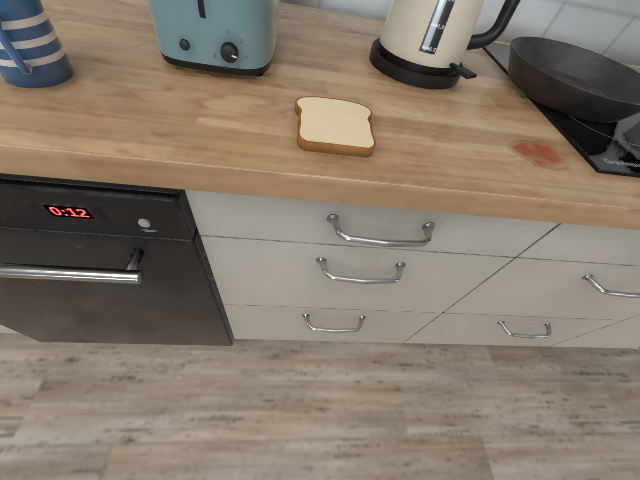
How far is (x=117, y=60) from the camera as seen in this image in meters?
0.401

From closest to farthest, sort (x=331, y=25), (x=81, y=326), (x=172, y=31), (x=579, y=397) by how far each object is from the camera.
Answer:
(x=172, y=31) < (x=331, y=25) < (x=81, y=326) < (x=579, y=397)

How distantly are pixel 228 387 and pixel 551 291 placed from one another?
3.305 ft

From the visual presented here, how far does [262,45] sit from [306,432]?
1062 millimetres

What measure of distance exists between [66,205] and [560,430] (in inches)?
63.34

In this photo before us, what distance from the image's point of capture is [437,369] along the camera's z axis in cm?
110.8

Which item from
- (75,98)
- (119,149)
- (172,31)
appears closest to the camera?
(119,149)

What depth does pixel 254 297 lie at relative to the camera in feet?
2.177

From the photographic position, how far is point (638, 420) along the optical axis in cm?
110.4

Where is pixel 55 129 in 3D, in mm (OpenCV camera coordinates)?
(-286, -119, 299)

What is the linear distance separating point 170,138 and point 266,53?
0.692ft

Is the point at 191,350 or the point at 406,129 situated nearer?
the point at 406,129

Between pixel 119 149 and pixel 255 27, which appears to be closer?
pixel 119 149

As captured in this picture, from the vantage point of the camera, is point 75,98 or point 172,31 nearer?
point 75,98

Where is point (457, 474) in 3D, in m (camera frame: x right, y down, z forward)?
(0.455, 0.776, 0.915)

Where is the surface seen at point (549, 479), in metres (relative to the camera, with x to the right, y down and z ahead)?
(0.784, 0.818, 0.944)

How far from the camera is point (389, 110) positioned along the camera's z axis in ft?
1.414

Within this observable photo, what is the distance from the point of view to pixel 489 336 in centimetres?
95.1

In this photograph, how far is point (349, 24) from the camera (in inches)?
25.47

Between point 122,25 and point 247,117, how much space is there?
1.094ft

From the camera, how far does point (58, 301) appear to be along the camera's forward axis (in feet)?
2.078

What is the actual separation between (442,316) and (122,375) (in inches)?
41.83

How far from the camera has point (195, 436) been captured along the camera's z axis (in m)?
0.875
